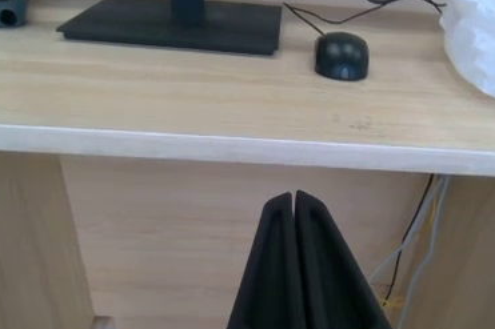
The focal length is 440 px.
### Scanning the photo from its left edge to its right, does the centre come before or after the mouse?
before

### Pulling the mouse toward the side edge of the photo it's farthest from: left or right?
left

